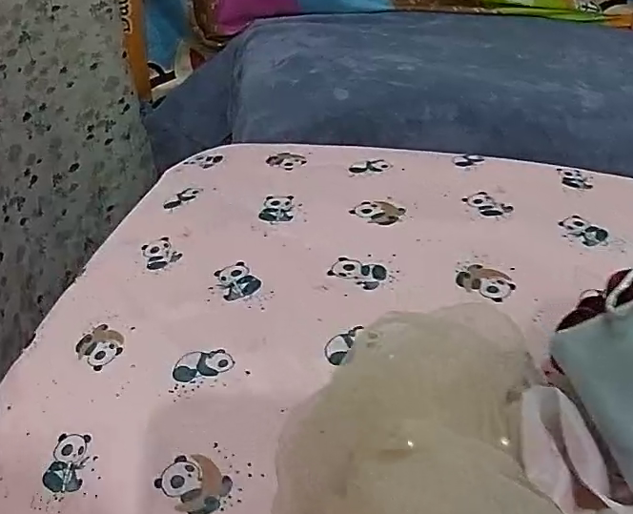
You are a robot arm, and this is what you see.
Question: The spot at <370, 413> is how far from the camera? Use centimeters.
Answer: Its depth is about 19.7 cm.

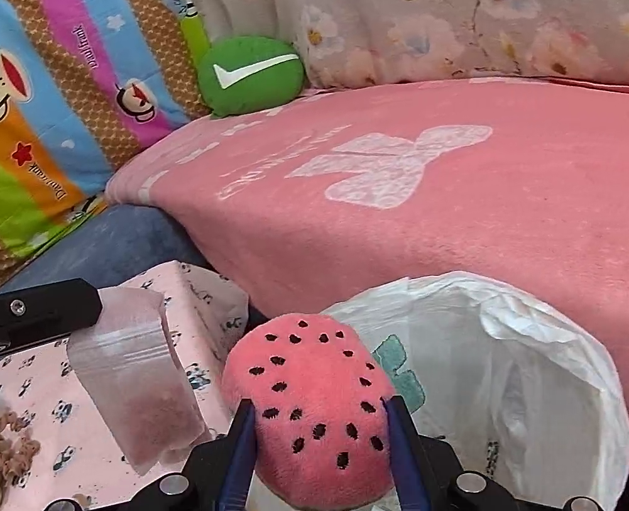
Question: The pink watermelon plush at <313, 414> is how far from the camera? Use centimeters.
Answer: Its depth is about 11.0 cm.

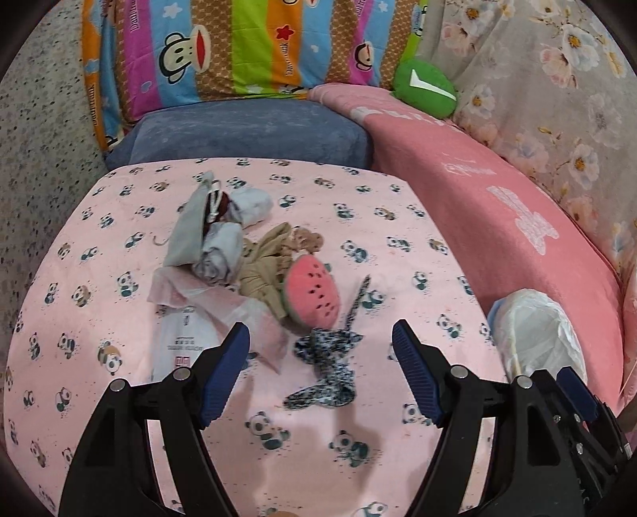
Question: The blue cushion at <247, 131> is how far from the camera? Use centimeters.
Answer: Its depth is about 55.6 cm.

